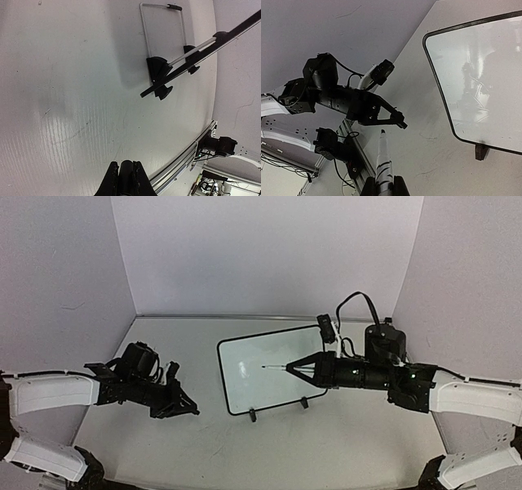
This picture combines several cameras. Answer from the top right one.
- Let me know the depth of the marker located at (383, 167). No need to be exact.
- 10 cm
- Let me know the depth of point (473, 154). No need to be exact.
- 31 cm
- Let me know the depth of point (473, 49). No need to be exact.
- 20 cm
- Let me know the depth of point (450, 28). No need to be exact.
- 21 cm
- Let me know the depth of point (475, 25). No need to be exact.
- 18 cm
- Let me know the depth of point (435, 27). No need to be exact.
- 63 cm
